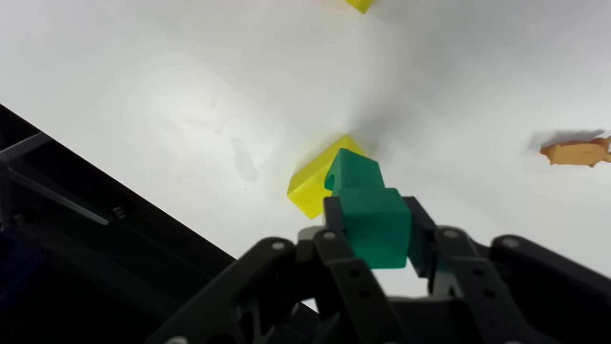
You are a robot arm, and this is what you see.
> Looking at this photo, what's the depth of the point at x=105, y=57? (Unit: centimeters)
25.2 cm
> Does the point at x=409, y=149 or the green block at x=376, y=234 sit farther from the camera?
the point at x=409, y=149
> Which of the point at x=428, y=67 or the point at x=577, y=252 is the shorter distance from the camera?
the point at x=428, y=67
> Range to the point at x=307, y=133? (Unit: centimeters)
26.8 cm
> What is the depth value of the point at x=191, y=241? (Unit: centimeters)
122.7 cm
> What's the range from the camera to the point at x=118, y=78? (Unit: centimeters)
25.8 cm
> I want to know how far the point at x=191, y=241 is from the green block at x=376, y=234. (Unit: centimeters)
117.9 cm
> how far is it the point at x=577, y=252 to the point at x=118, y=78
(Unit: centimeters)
39.9 cm
